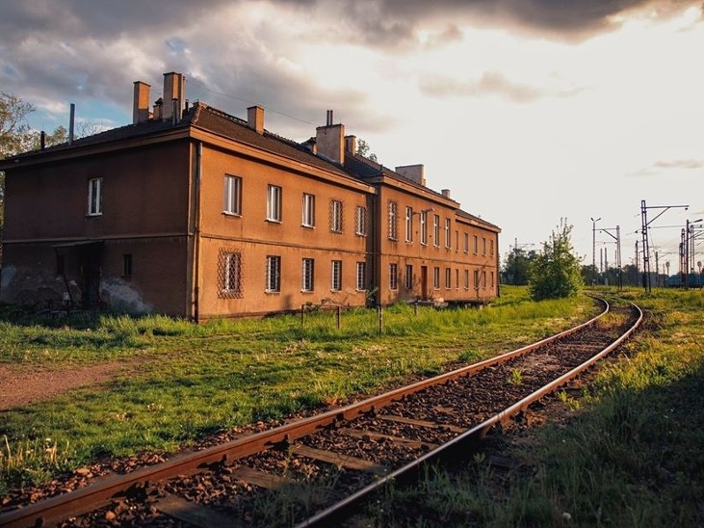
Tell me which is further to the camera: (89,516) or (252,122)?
(252,122)

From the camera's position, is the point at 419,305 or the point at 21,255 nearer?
the point at 21,255

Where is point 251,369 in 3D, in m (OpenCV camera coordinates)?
(-1.85, 1.95, 10.06)

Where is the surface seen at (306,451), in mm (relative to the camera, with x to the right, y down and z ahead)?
(-447, 1854, 5370)

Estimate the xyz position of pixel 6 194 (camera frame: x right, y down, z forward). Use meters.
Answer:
(-14.79, -2.99, 23.48)

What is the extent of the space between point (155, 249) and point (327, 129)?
1468cm

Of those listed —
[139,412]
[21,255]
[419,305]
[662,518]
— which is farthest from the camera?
[419,305]

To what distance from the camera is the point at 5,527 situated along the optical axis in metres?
3.50

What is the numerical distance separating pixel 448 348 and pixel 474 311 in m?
9.22

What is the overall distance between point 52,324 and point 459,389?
14486 mm

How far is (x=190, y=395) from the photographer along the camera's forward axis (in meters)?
8.03

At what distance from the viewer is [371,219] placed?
28.4 meters

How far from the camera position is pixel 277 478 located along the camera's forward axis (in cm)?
460

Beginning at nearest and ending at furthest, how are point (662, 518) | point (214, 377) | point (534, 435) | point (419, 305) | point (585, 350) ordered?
point (662, 518), point (534, 435), point (214, 377), point (585, 350), point (419, 305)

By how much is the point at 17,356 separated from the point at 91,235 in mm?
9860

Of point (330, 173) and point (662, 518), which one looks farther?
point (330, 173)

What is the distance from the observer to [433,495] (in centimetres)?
420

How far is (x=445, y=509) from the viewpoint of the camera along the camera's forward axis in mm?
3942

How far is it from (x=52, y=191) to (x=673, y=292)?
48882 millimetres

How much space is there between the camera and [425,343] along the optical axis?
14.0 metres

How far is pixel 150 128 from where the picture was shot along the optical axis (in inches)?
817

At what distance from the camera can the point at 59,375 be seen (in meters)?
9.70

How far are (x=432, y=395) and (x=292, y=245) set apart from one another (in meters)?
15.3
